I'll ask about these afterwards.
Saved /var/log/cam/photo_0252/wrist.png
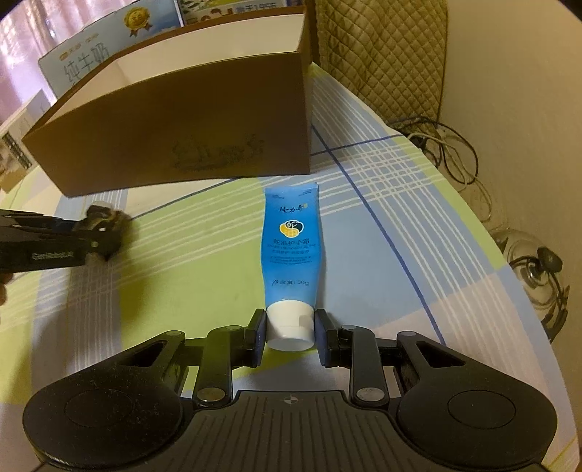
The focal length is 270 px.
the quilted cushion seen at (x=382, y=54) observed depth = 53.0 cm.
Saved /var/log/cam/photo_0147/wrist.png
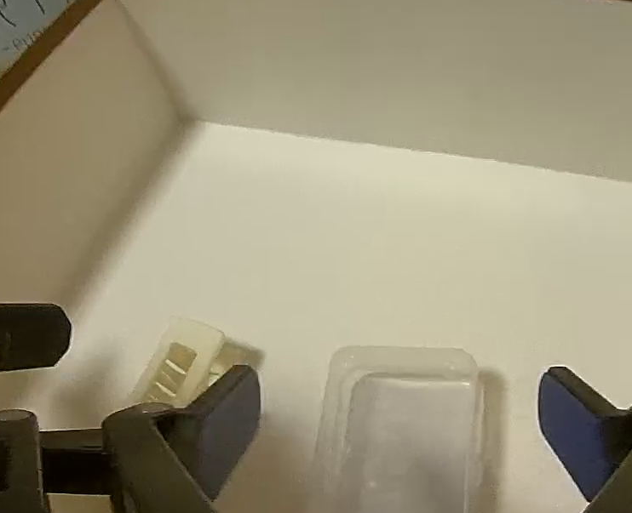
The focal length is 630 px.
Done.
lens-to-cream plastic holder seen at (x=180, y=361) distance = 27.3 cm.
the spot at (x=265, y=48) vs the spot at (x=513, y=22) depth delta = 8.1 cm.
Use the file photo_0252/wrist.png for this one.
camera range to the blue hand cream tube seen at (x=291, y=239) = 18.1 cm.
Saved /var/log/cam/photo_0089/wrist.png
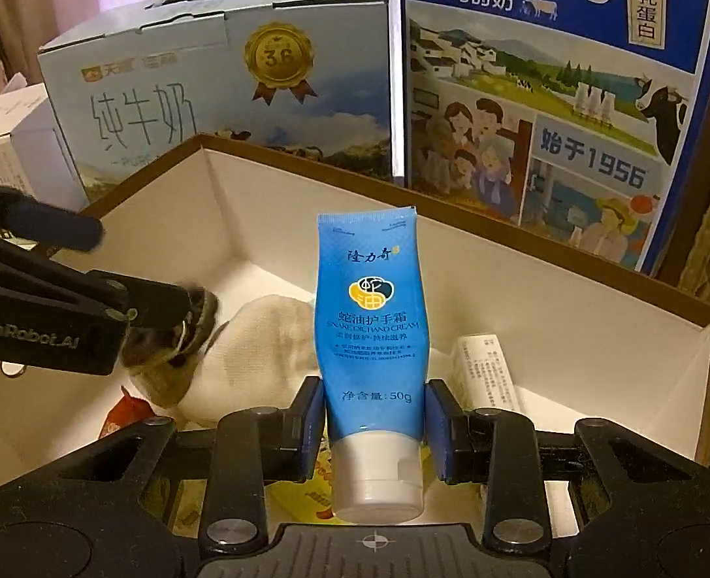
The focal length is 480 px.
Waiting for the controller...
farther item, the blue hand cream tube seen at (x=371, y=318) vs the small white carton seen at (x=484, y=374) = The small white carton.
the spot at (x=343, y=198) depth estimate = 28.3 cm.
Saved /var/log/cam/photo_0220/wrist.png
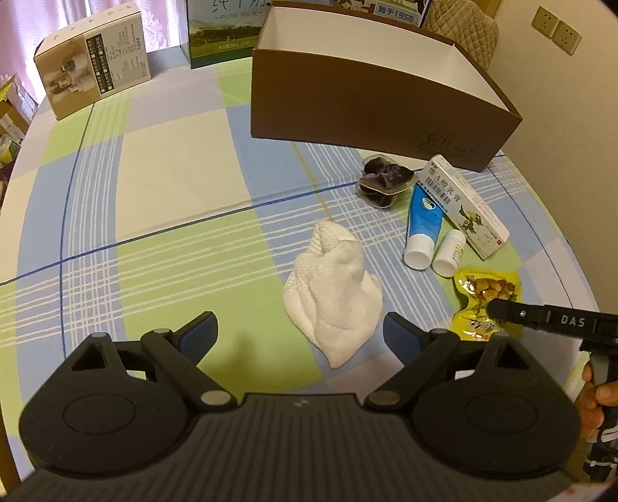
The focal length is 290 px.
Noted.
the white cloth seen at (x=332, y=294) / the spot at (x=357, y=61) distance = 22.1 cm.
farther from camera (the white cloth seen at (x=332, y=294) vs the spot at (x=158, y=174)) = The spot at (x=158, y=174).
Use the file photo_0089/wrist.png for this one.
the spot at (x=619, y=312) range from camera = 21.2 cm.
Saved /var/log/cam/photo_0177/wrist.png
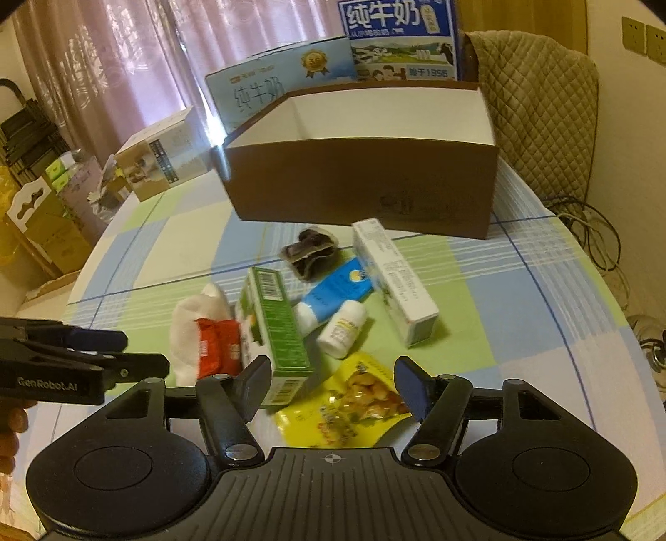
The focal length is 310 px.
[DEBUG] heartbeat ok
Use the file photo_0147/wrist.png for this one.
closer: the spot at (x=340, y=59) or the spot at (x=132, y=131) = The spot at (x=340, y=59).
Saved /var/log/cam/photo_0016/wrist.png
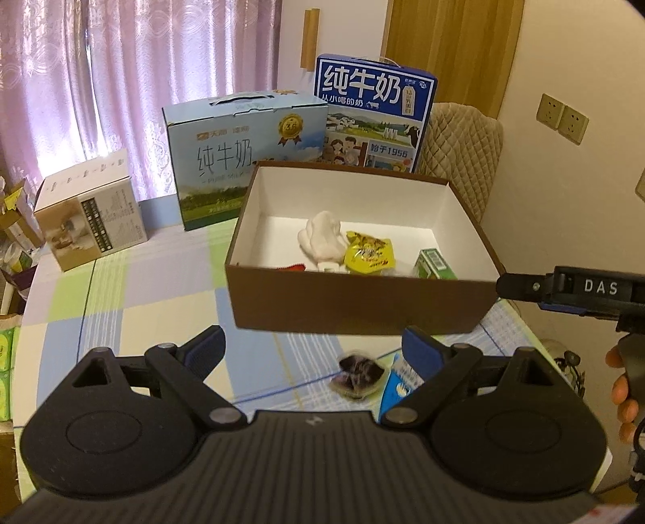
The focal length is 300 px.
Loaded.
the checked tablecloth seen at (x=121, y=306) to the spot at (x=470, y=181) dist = 96.8 cm.
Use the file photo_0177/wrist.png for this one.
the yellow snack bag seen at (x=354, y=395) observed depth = 22.5 cm.
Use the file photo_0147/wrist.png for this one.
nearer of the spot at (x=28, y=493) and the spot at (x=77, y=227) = The spot at (x=28, y=493).
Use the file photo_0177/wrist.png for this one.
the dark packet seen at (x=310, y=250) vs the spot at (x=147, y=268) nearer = The dark packet seen at (x=310, y=250).
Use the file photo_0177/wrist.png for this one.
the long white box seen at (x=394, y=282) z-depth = 25.6 cm.
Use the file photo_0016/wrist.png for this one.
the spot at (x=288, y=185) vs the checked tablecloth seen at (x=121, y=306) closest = The checked tablecloth seen at (x=121, y=306).
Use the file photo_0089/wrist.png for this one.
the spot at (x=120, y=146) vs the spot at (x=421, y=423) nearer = The spot at (x=421, y=423).
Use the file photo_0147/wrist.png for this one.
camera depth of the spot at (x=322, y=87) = 32.6 cm.
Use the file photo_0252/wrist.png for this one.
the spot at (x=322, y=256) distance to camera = 19.9 cm.
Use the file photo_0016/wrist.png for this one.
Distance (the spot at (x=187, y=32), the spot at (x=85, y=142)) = 67.2 cm.
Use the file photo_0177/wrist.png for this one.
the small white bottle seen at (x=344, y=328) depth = 26.0 cm.
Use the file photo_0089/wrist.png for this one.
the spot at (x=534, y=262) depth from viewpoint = 22.8 cm.
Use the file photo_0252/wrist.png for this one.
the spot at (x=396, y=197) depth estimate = 22.2 cm.
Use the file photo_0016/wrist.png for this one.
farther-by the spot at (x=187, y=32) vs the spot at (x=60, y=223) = 59.0 cm.
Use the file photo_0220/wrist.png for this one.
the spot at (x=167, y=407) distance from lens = 5.2 cm.
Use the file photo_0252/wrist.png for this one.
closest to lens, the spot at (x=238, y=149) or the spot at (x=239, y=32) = The spot at (x=238, y=149).
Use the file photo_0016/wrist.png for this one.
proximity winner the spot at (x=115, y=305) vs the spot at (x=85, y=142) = The spot at (x=115, y=305).
